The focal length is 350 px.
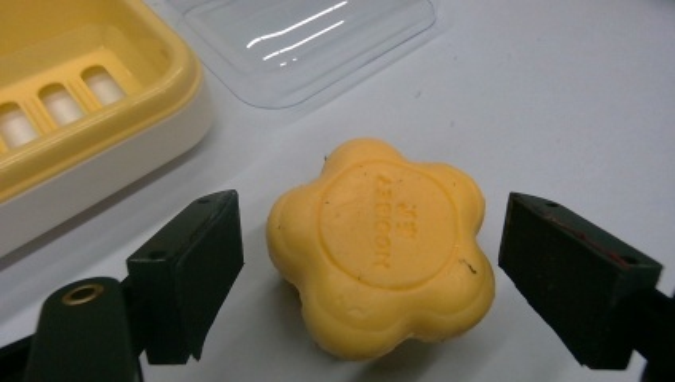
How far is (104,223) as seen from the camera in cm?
12.4

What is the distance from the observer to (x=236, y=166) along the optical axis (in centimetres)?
13.9

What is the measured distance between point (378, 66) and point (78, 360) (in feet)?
0.534

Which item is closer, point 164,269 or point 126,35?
point 164,269

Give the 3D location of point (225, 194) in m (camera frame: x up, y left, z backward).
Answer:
(-0.001, 0.029, -0.089)

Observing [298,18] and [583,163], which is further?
[298,18]

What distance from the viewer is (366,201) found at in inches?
3.66

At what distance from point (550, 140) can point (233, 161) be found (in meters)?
0.138

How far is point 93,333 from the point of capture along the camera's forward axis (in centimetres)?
5.1

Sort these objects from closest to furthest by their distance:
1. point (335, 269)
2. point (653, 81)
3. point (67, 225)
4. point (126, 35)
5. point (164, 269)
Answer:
point (164, 269) → point (335, 269) → point (67, 225) → point (126, 35) → point (653, 81)

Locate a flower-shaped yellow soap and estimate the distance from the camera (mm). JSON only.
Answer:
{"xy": [381, 245], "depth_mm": 87}

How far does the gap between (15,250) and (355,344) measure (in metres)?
0.121

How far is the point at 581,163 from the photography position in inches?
5.83

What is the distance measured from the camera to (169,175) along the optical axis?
13.5 centimetres

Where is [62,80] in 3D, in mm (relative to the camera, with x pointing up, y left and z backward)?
(47, 117, -146)

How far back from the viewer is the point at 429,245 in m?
0.088

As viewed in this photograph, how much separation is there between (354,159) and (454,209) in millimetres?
31

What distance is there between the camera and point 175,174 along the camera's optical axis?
0.445 ft
